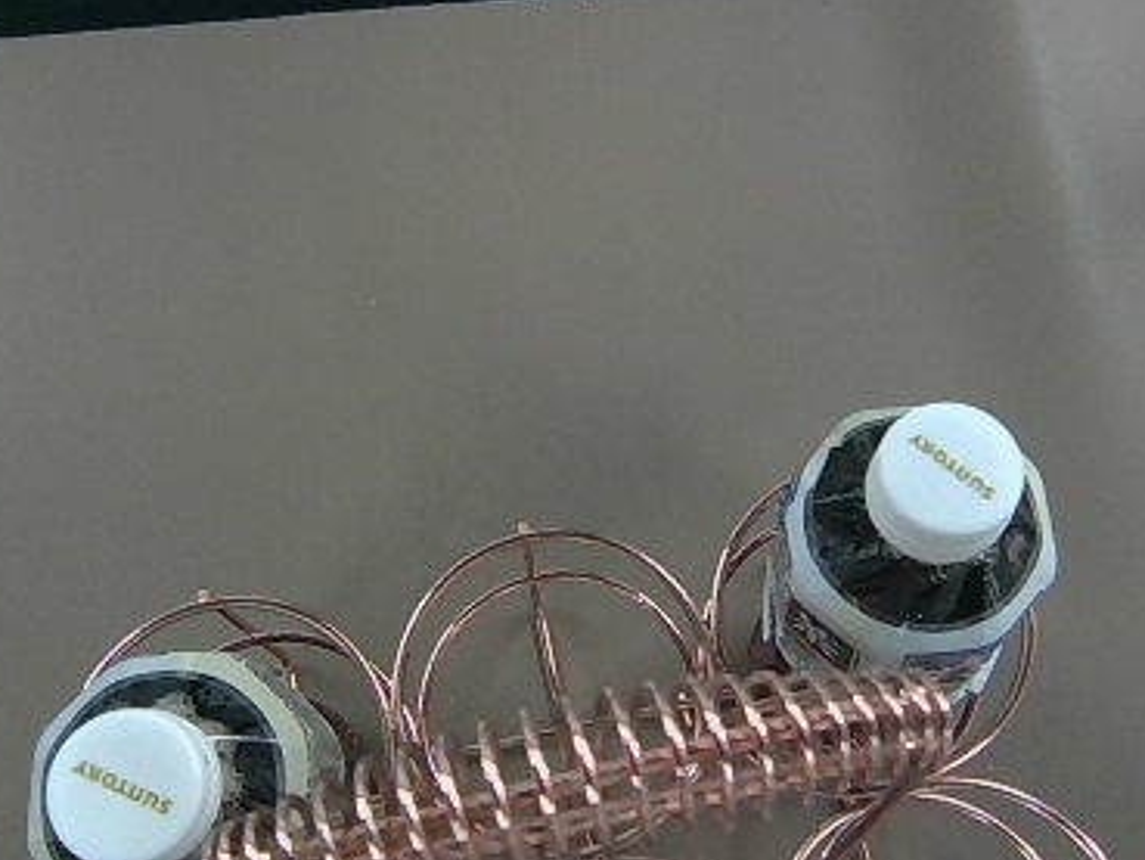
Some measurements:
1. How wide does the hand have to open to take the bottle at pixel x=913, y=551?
6.2 centimeters
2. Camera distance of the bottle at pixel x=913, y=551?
29.8 centimeters
